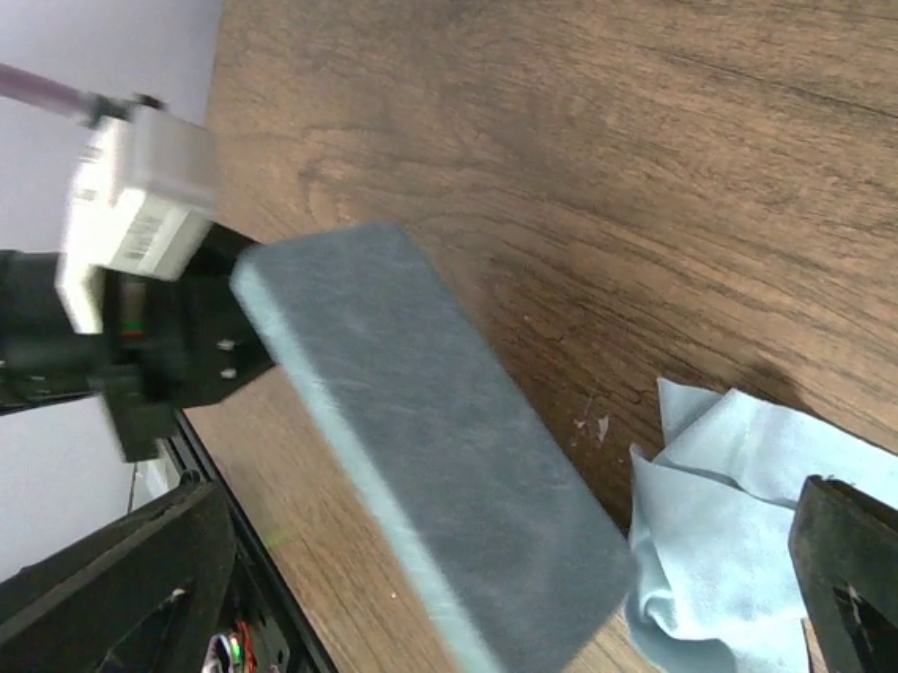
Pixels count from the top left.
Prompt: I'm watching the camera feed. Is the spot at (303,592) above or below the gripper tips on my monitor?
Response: below

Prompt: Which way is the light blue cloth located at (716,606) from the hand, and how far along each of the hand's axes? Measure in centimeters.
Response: 7.0 cm right, 11.0 cm down, 7.0 cm forward

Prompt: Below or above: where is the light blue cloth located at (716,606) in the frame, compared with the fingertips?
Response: below

